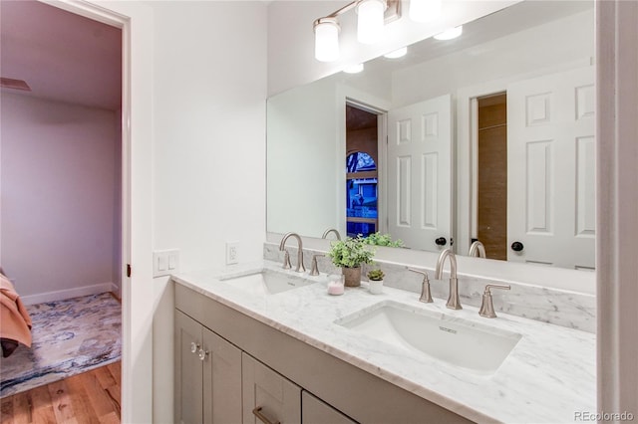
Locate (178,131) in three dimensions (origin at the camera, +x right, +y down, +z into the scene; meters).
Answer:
(-0.67, -0.38, 1.52)

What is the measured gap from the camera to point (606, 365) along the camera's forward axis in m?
0.33

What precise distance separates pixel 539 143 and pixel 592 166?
0.15 m

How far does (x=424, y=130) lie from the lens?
4.06 feet

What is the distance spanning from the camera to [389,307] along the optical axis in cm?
112

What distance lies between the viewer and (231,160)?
1.73 metres

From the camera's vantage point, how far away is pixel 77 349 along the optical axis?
246 centimetres

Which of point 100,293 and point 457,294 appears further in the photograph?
point 100,293

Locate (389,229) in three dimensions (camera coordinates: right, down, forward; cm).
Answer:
(30, 7, 135)

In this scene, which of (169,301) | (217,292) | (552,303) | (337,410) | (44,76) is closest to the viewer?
(337,410)

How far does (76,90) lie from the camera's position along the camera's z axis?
3.32 meters

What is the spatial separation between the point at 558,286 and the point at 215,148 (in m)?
1.53

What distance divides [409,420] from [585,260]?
2.24ft

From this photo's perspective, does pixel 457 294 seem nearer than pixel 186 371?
Yes

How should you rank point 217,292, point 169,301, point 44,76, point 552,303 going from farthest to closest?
point 44,76 > point 169,301 > point 217,292 > point 552,303

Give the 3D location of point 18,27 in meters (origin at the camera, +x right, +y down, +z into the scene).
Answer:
(-1.97, -1.21, 2.09)

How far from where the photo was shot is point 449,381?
62 cm

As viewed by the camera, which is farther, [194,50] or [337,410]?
[194,50]

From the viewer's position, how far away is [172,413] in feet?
4.93

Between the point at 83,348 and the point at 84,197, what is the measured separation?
7.05 ft

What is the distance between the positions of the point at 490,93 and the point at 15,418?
273cm

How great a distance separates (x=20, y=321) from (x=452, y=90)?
298 cm

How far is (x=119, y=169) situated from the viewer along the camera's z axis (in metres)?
4.11
